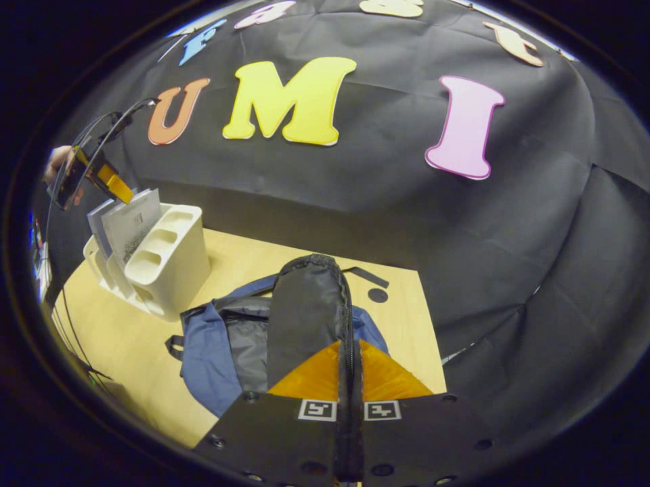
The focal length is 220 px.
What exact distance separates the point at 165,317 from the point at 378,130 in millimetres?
698

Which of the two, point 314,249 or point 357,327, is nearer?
point 357,327

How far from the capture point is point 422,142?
0.453 metres

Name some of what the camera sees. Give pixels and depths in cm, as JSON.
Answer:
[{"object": "bag", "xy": [217, 345], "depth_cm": 34.5}, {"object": "shelf", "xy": [172, 260], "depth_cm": 37.8}]

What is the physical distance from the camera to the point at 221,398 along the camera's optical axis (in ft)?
0.812

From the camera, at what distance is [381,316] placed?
510mm

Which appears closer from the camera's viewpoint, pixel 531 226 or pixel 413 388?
pixel 413 388

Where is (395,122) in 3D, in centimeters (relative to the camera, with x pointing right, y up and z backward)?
(15.6, 33.8, -44.7)

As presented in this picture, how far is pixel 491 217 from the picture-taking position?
0.484 m

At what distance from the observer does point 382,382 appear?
0.267 feet

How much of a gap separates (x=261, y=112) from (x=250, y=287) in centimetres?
53.6

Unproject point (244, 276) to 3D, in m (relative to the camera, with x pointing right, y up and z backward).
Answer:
(-0.224, -0.097, -0.587)

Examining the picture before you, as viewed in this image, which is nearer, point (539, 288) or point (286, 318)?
point (286, 318)

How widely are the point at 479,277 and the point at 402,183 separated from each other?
1.378 feet

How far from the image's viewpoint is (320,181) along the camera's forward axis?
1.889ft

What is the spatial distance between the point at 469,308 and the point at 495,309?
0.103 meters

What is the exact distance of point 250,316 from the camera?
0.427 metres

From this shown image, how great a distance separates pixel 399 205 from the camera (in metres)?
0.557
